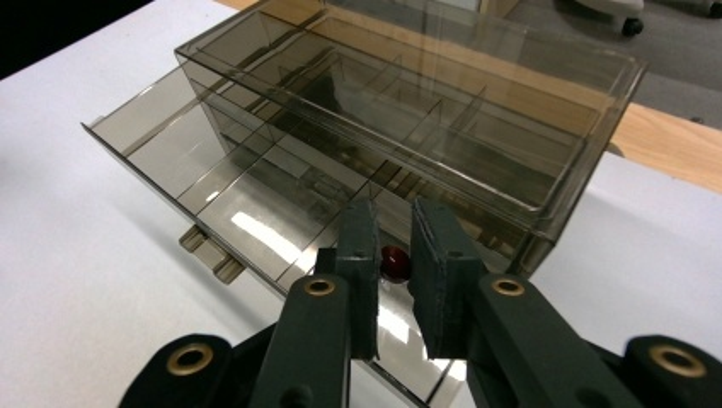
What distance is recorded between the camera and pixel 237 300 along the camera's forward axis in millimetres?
240

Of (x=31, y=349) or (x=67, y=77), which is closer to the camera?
(x=31, y=349)

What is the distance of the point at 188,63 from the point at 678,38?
182.6cm

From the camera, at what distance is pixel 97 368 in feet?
0.72

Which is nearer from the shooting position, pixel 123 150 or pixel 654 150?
pixel 123 150

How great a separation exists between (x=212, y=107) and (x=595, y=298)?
270mm

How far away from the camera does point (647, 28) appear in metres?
1.44

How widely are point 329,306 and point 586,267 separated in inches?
9.03

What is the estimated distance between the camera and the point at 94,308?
24.4cm

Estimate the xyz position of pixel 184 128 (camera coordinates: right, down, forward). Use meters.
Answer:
(-0.117, -0.050, 0.246)

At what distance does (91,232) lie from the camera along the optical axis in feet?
0.92

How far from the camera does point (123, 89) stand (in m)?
0.39

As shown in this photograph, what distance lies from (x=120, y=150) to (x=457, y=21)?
0.714ft

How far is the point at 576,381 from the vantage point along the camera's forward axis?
48 mm

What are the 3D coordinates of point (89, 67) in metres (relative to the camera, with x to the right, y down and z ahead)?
(-0.306, -0.155, 0.415)

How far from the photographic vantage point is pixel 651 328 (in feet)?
0.69

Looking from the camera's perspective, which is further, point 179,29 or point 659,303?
point 179,29
